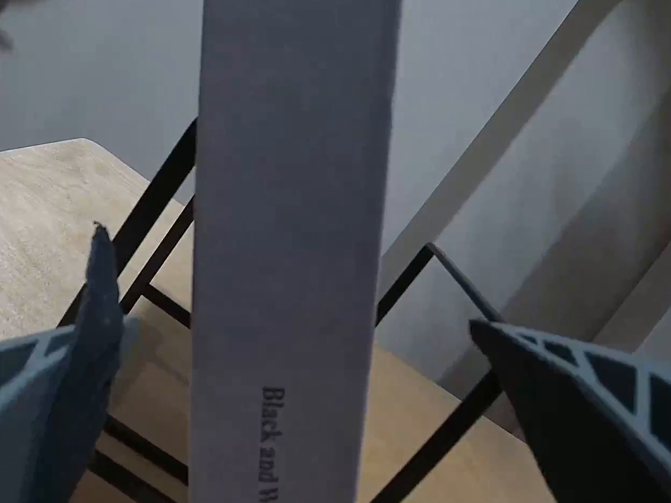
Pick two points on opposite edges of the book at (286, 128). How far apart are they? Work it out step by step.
Physical size ≈ 3.6 cm
Edges: (198, 122), (390, 135)
Size in pixels = √((390 - 198)² + (135 - 122)²) = 192 px
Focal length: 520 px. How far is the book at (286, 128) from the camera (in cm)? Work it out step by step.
Depth = focal length × physical size / size in pixels = 520 × 3.6 / 192 = 9.8 cm
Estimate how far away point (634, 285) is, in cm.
160.3
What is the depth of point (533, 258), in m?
1.582
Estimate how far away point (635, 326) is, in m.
1.479
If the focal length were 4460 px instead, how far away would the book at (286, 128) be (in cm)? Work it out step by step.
Depth = focal length × physical size / size in pixels = 4460 × 3.6 / 192 = 83.6 cm
